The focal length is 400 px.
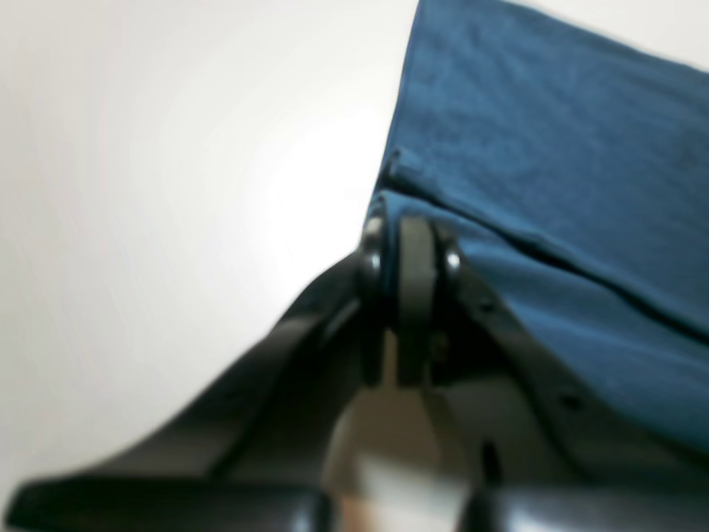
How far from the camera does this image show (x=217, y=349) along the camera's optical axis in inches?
7.66

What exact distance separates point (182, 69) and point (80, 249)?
123 millimetres

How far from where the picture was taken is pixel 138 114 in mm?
242

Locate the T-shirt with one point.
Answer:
(583, 222)

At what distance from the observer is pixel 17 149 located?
231 mm

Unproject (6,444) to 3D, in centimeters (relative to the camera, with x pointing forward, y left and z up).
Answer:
(17.9, 14.2, -7.4)

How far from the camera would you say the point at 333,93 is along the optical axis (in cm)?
25.5

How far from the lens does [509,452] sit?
2.61 inches

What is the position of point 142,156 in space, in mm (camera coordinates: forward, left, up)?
(232, 113, 59)

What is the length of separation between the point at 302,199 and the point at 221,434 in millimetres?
180

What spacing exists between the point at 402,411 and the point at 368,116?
0.173m

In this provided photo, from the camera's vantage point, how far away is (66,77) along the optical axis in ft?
0.818

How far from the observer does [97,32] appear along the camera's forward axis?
0.264 meters

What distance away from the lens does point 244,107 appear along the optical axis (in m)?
0.247

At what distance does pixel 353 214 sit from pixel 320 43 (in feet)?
0.425
